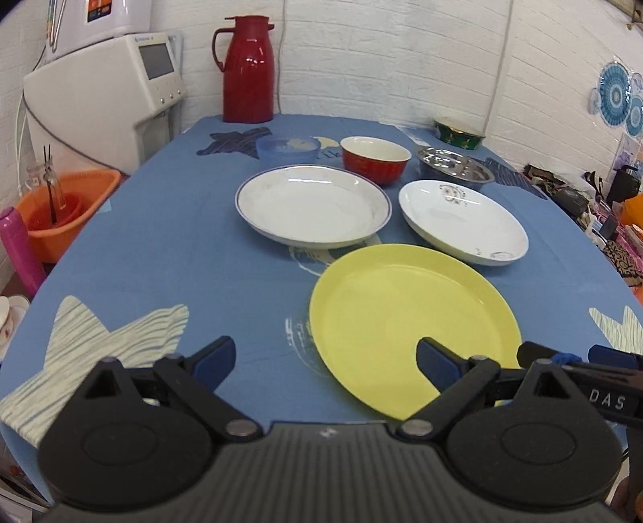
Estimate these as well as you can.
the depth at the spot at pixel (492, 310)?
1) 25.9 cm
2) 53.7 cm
1
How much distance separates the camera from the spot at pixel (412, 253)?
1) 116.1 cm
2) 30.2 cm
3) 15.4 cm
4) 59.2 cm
2
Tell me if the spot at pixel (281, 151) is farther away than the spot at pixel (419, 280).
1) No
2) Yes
2
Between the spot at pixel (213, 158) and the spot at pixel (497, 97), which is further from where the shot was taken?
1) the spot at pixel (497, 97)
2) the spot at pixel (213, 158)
1
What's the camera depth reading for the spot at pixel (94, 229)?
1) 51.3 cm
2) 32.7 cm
2
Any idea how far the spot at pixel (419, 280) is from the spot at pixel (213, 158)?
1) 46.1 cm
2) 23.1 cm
1
